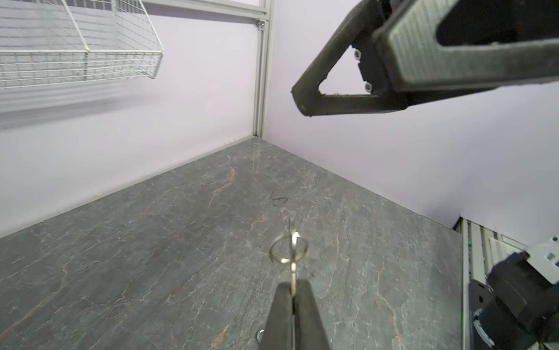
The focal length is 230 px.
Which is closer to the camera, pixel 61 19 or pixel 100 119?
pixel 61 19

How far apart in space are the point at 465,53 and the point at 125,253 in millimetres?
521

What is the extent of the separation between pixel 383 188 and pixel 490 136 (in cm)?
28.9

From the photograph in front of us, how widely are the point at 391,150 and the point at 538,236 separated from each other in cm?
38.6

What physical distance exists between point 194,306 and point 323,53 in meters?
0.386

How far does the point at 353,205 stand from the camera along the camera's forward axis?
61.2cm

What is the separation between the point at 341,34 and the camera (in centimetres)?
12.1

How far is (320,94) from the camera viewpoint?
12.0 centimetres

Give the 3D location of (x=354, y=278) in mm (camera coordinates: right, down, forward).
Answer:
(142, 181, 438)

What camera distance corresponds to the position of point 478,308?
40.2 centimetres

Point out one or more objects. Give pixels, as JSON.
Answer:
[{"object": "small silver key", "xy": [292, 271]}]

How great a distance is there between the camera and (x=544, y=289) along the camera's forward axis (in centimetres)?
28.0

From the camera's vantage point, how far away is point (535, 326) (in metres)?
0.287

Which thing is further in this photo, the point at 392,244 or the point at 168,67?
the point at 168,67

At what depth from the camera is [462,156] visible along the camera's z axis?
57.4 cm

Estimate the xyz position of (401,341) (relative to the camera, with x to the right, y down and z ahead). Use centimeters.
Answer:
(18.9, 23.9, 35.8)

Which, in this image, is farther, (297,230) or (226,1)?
(226,1)

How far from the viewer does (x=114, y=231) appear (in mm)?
467
